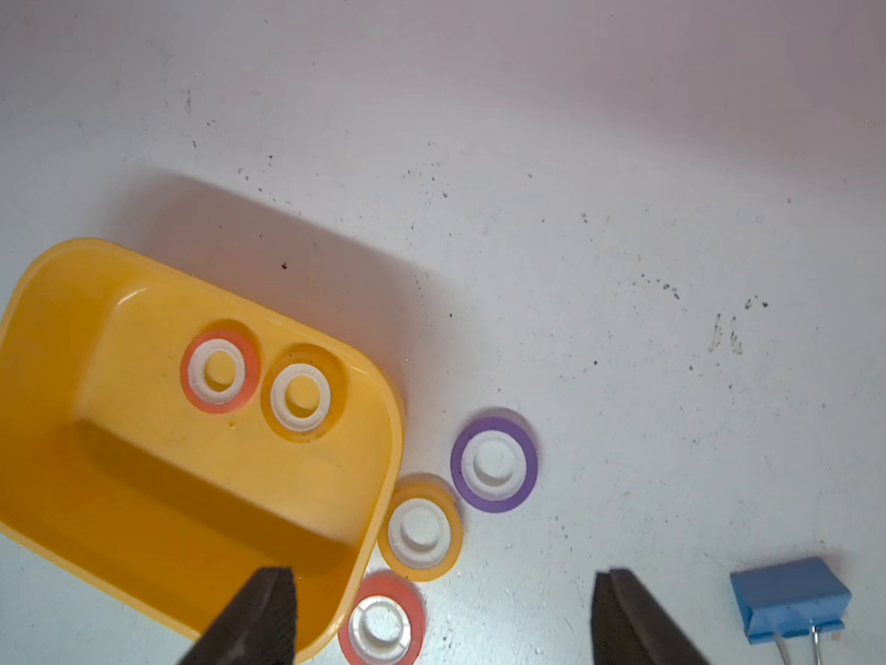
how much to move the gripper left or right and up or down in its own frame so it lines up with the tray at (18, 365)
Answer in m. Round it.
0.28 m to the left; 0.08 m down.
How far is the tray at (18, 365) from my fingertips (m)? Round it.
0.35 m.
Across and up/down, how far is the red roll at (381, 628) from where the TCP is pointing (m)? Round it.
0.05 m to the left; 0.22 m down.
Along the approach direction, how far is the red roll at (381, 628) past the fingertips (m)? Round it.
0.14 m.
